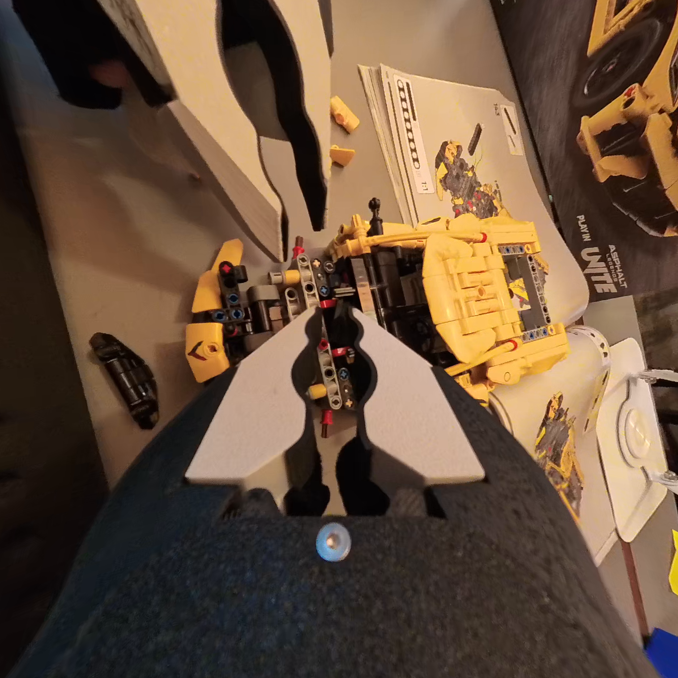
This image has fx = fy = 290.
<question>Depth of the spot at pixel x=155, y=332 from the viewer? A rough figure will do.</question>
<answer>15 centimeters.</answer>
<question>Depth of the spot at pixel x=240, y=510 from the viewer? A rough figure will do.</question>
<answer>6 centimeters.</answer>
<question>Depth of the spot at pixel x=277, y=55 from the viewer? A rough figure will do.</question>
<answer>11 centimeters.</answer>
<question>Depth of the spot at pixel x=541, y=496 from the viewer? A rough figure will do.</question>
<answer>6 centimeters.</answer>
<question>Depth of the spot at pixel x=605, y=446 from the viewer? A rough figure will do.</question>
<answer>34 centimeters.</answer>
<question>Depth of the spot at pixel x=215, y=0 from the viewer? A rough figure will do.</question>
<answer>8 centimeters.</answer>
